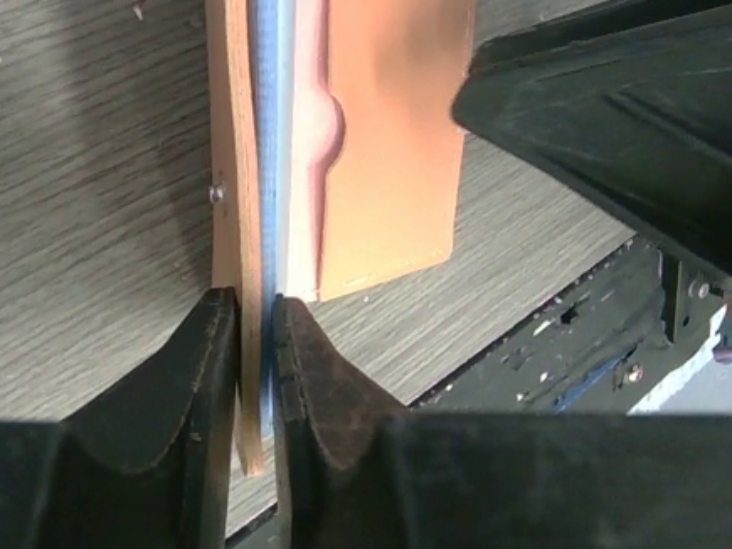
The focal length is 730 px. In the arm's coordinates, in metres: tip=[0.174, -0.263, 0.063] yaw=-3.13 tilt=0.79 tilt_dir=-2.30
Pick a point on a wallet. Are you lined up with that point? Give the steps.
Wallet: pixel (339, 4)
Spot straight below the gripper: (137, 235)
Error right in the image ≈ 0.056 m
Error up in the image ≈ 0.057 m
Image right, in the arm's axes = (cos(yaw), sin(yaw)) = (cos(-3.13), sin(-3.13)) = (-1.000, -0.012)
Image up, in the arm's axes = (-sin(yaw), cos(yaw)) = (0.012, -1.000)
Move = error right · image right + error up · image up = 0.056 · (-1.000, -0.012) + 0.057 · (0.012, -1.000) = (-0.055, -0.058) m
Target = tip + move = (0.174, -0.263) + (-0.055, -0.058) = (0.119, -0.321) m
Length of the move = √((-0.055)² + (-0.058)²) = 0.080 m
Lined up (within 0.02 m)? 0.080 ≥ 0.02, so no
